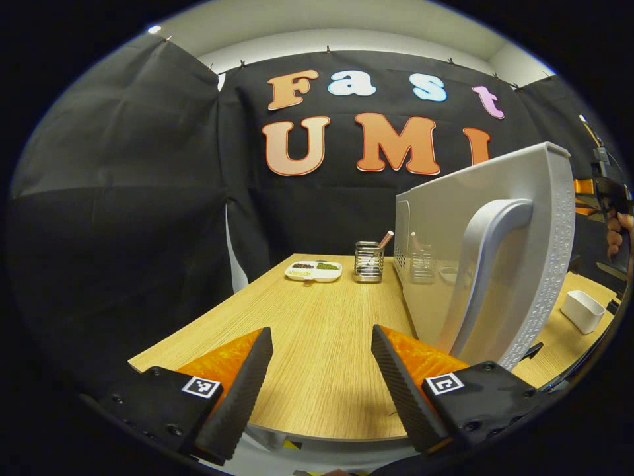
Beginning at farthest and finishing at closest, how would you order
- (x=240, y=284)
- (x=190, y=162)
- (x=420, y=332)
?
1. (x=240, y=284)
2. (x=190, y=162)
3. (x=420, y=332)

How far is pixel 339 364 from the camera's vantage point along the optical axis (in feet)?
0.709

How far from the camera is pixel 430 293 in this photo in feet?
0.783

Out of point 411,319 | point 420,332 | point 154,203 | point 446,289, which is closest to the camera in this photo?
point 446,289

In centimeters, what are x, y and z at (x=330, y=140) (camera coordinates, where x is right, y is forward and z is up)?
(5.9, 82.3, 47.7)

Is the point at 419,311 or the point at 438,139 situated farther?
the point at 438,139

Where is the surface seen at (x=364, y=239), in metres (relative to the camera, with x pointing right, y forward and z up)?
(0.205, 0.901, -0.008)

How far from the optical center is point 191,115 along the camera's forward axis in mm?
674

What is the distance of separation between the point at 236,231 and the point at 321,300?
725 mm

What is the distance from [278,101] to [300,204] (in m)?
0.611

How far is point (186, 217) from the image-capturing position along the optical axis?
0.704 meters

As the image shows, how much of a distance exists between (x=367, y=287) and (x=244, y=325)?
0.317m

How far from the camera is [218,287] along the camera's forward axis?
0.903 meters

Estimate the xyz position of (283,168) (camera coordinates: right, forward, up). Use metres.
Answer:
(-0.148, 0.890, 0.354)

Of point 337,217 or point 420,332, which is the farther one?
point 337,217

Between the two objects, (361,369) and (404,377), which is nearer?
(404,377)

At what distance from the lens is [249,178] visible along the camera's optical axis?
3.141 ft

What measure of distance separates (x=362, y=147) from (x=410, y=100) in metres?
0.388

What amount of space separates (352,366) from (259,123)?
1081 mm

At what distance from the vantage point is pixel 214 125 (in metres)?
0.826

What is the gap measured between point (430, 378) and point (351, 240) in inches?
33.89

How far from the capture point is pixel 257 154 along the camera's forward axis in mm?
907

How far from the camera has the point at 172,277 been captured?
0.635m
